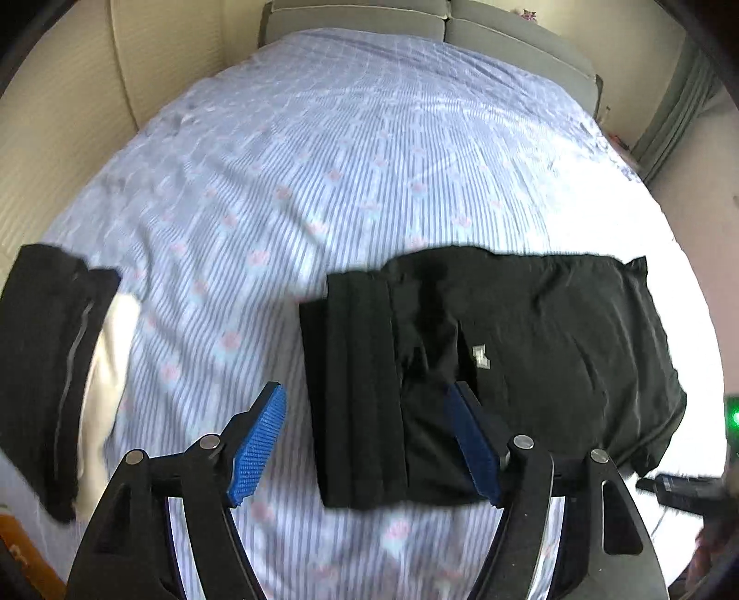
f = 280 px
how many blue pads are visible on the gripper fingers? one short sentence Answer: There are two blue pads visible.
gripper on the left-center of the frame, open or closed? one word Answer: Open
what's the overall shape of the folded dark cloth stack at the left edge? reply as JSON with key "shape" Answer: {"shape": "rectangular"}
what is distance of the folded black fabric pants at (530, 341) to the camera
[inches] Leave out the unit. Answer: 9.2
